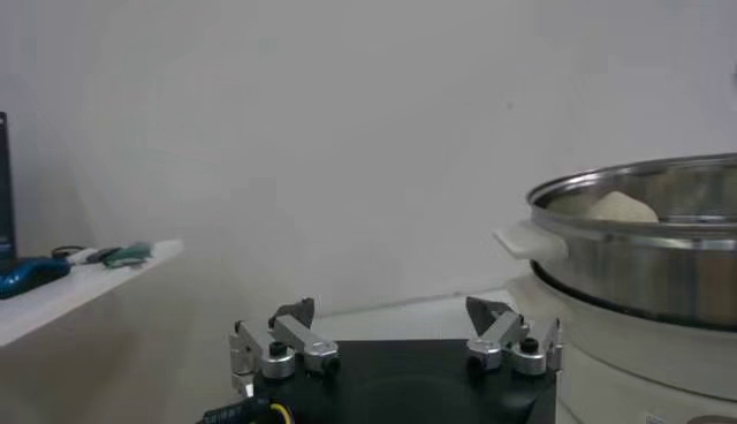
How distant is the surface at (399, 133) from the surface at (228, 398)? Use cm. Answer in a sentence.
I'd say 62.7 cm.
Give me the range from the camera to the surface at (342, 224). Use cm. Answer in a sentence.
It's roughly 68.2 cm from the lens.
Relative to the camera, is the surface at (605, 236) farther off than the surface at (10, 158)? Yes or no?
no
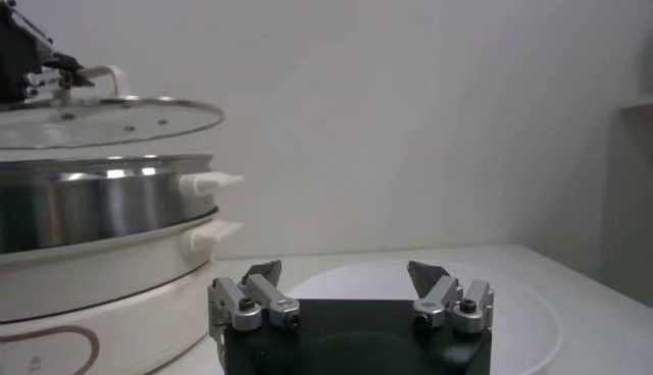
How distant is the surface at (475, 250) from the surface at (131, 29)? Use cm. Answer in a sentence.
I'd say 84.5 cm.
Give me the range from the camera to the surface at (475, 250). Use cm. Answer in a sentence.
It's roughly 68.7 cm from the lens.
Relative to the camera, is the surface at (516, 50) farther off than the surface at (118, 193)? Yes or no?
yes
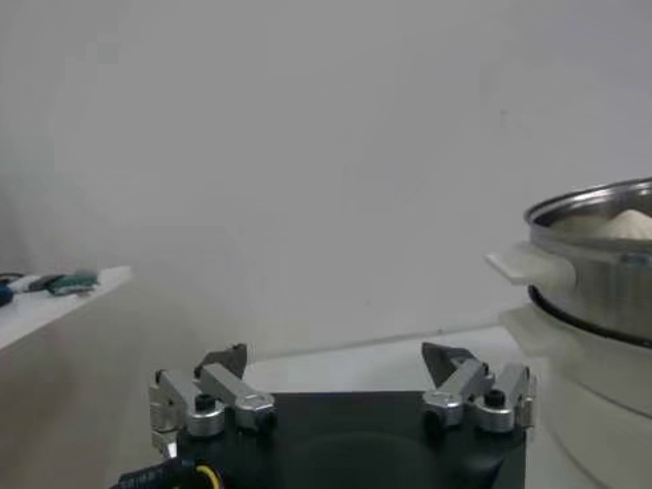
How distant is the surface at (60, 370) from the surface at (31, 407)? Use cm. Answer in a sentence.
I'd say 10.3 cm.
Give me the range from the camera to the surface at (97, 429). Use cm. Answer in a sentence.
It's roughly 78.3 cm from the lens.
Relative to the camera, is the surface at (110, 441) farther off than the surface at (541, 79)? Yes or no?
yes
